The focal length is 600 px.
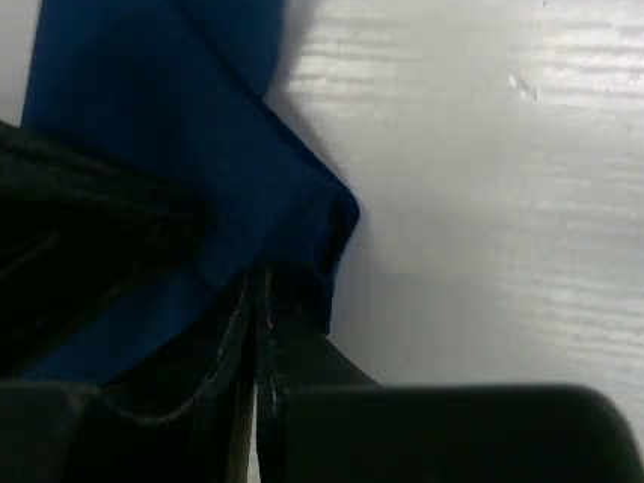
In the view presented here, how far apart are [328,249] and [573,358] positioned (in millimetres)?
62

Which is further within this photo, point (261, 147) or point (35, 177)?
point (261, 147)

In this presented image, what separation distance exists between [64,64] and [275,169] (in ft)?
0.20

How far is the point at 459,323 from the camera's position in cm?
14.7

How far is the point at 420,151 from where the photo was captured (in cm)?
13.9

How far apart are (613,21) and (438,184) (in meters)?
0.05

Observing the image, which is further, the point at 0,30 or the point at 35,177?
the point at 0,30

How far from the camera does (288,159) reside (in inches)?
5.48

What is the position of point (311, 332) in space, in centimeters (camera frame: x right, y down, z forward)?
(-0.2, 1.5, 10.2)

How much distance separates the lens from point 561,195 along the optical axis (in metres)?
0.14

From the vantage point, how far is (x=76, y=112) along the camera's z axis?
0.481 feet

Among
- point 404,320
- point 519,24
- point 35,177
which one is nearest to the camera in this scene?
point 35,177

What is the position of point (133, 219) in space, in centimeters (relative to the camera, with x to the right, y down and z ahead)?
(-4.2, -0.5, 12.9)

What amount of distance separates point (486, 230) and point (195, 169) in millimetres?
70

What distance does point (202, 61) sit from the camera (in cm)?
13.5

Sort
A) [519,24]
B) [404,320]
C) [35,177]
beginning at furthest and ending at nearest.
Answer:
[404,320], [519,24], [35,177]

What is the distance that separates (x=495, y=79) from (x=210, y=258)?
0.262 ft

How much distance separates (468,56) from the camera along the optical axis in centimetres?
13.2

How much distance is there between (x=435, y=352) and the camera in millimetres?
149

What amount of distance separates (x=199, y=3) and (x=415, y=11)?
0.05 metres

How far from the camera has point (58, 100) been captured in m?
0.15

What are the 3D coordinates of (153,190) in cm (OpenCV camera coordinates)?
(-3.9, -1.2, 13.7)

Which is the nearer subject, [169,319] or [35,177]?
[35,177]
